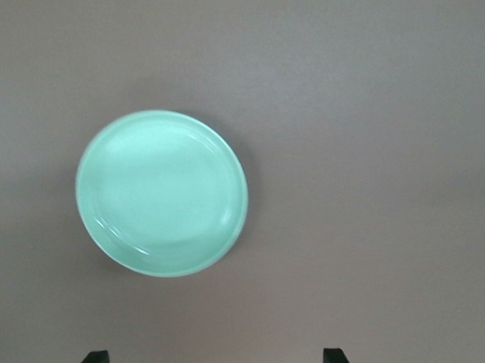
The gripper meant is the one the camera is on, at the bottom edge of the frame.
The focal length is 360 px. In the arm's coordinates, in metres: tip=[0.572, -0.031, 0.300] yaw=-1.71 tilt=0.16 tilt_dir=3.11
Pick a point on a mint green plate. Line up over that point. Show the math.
Mint green plate: at (162, 197)
Spot straight below the gripper: (224, 209)
Gap right in the picture ~ -0.077 m
Gap up in the picture ~ 0.016 m
Picture right, in the arm's axes = (cos(yaw), sin(yaw)) = (cos(-1.71), sin(-1.71)) = (-0.139, -0.990)
Picture up, in the arm's axes = (-sin(yaw), cos(yaw)) = (0.990, -0.139)
Move = gap right * picture right + gap up * picture up = -0.077 * (-0.139, -0.990) + 0.016 * (0.990, -0.139) = (0.027, 0.074) m
Goal = tip + move = (0.572, -0.031) + (0.027, 0.074) = (0.599, 0.043) m
Distance to move = sqrt(0.027**2 + 0.074**2) = 0.079 m
Lined up already (within 0.02 m)? 0.079 >= 0.02, so no
